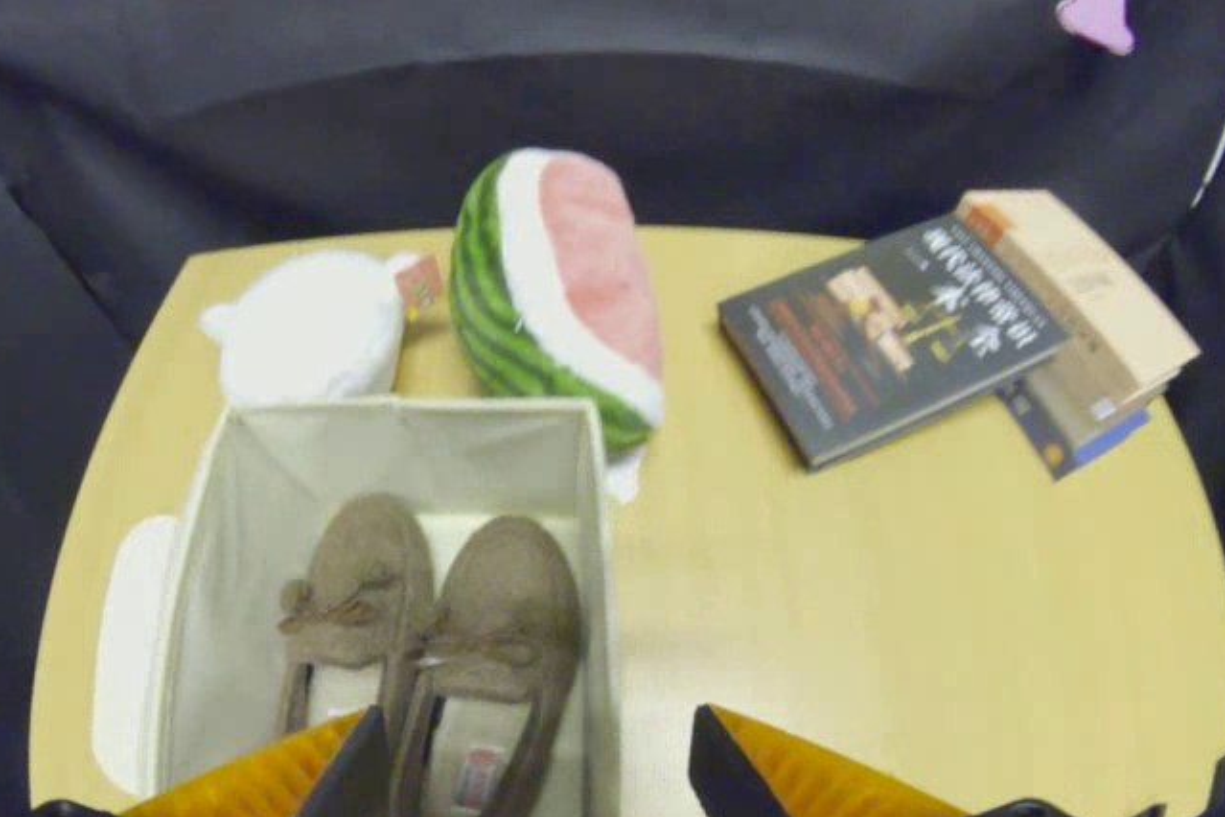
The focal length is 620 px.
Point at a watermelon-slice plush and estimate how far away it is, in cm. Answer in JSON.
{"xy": [554, 319], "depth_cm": 38.1}
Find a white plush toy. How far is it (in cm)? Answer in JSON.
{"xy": [307, 332], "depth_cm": 40.6}
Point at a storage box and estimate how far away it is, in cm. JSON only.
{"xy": [487, 457], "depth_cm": 34.3}
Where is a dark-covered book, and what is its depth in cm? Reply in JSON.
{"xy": [896, 328], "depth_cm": 44.1}
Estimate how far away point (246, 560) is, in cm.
31.1
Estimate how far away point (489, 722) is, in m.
0.35
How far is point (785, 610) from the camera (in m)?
0.40
